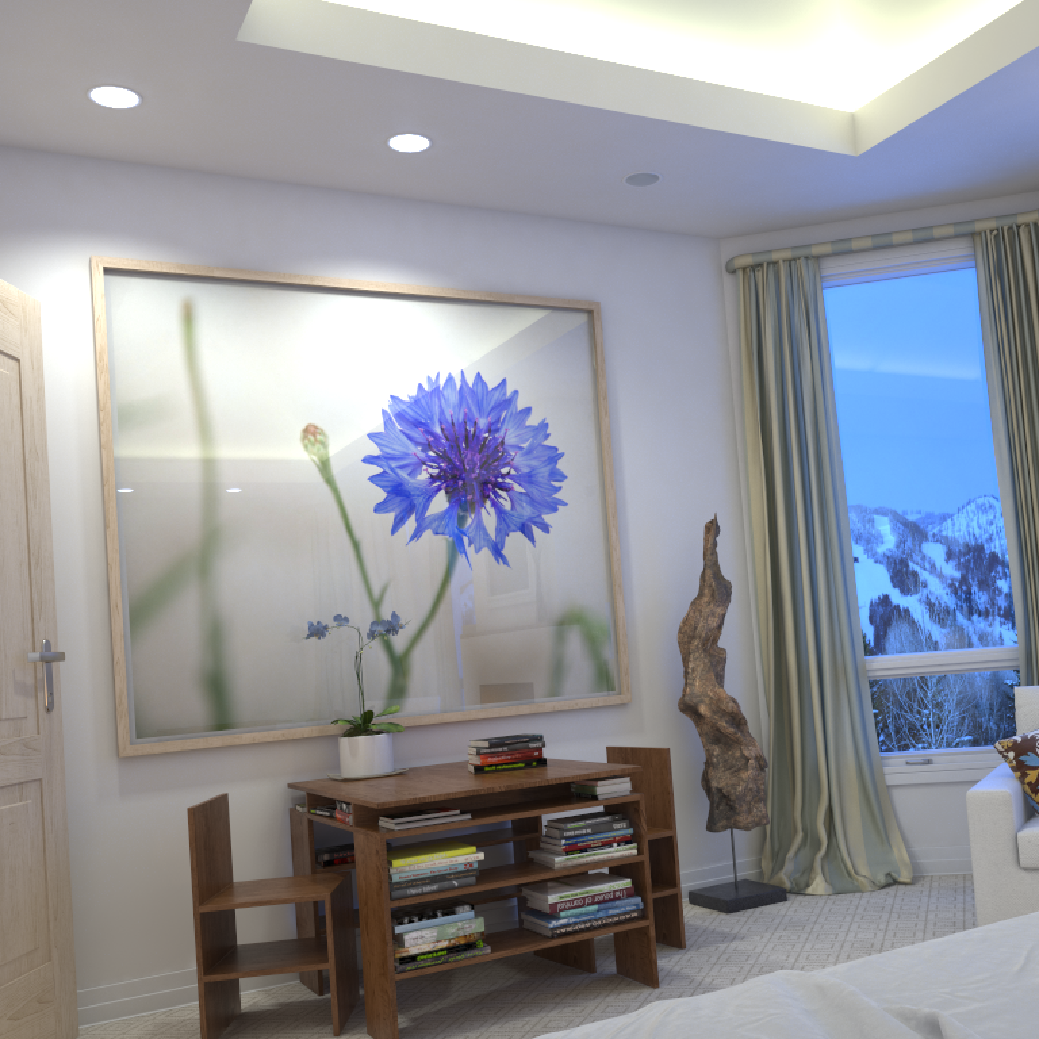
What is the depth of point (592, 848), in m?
3.28
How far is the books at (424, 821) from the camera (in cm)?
305.3
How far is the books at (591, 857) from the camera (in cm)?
329.2
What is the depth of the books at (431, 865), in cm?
306.2
